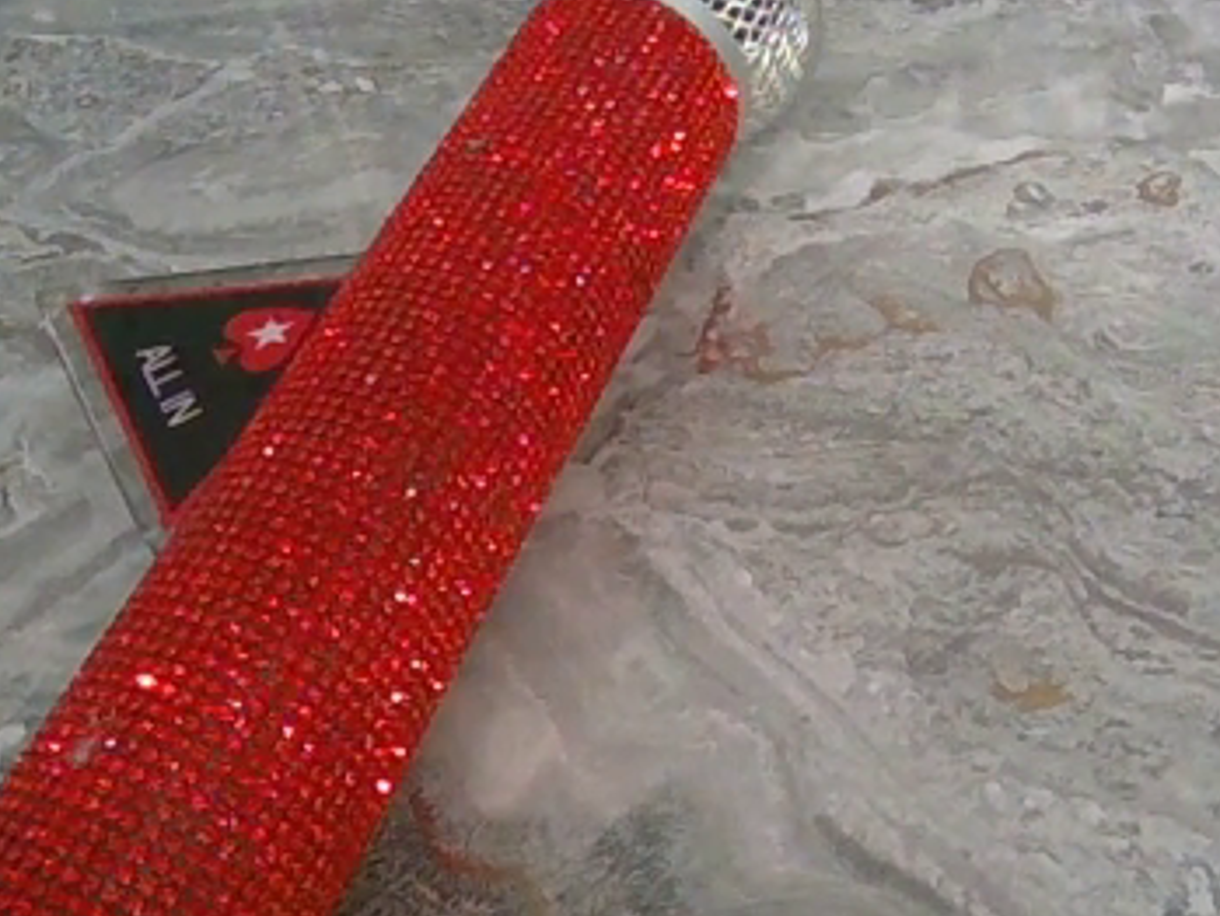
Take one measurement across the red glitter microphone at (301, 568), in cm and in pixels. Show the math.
Actual size ≈ 3.6 cm
Opposite edges: (189, 507), (462, 656)
Size in the image = √((462 − 189)² + (656 − 507)²) = 311 px
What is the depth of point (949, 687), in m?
0.175
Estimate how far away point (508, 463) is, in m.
0.171
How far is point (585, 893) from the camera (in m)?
0.163
